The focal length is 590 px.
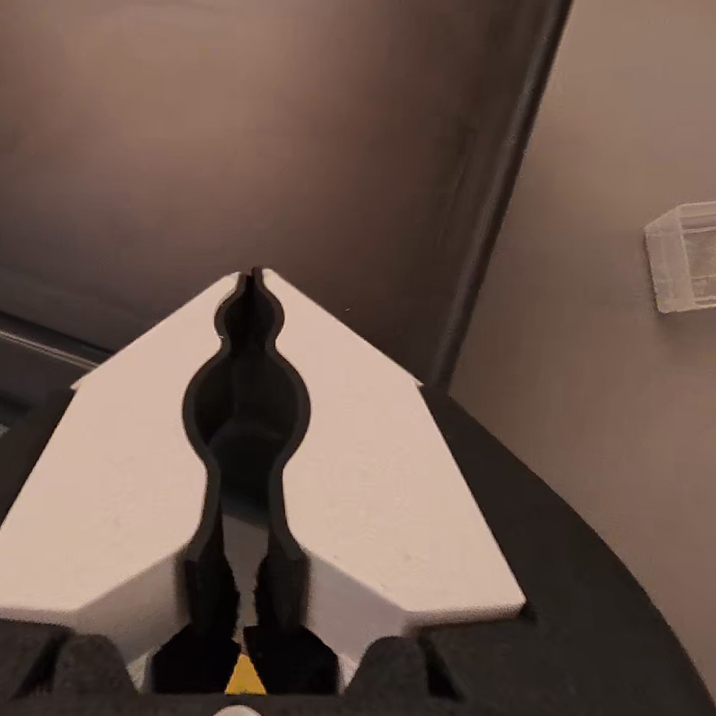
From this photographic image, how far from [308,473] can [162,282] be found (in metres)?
0.09

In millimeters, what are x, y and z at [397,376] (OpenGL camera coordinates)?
(5, -3, -101)

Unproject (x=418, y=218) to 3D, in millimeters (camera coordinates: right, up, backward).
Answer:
(14, 36, -158)

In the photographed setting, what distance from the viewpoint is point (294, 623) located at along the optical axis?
7.9 cm

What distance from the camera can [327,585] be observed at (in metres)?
0.07

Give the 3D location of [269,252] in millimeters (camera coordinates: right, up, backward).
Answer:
(-25, 28, -154)

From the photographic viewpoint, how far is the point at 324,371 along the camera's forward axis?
0.328ft

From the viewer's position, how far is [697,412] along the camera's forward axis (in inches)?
15.14

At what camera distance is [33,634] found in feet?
0.19

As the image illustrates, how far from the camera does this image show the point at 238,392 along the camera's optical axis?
0.15 meters

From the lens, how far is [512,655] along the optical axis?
0.214 feet

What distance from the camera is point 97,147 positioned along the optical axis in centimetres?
15.2

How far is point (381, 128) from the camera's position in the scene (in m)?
0.16
